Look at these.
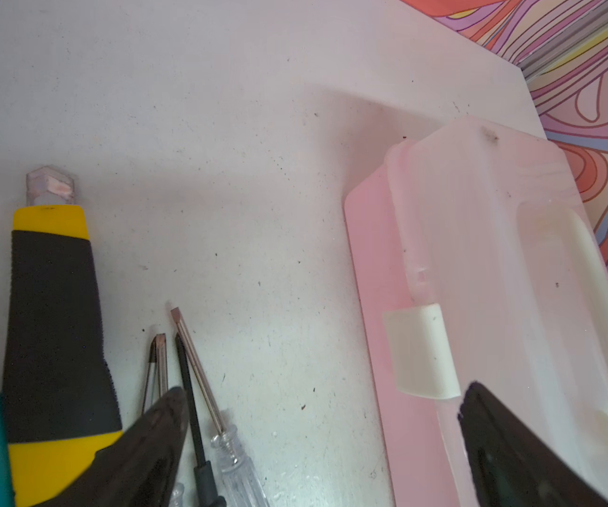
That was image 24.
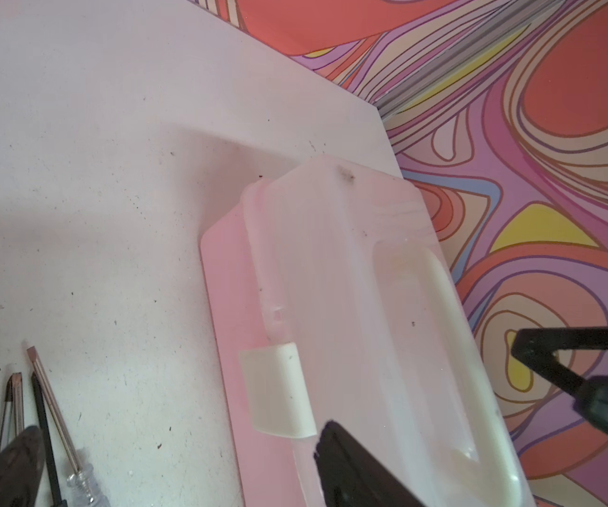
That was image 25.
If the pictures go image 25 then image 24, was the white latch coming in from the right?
no
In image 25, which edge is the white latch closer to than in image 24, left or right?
left
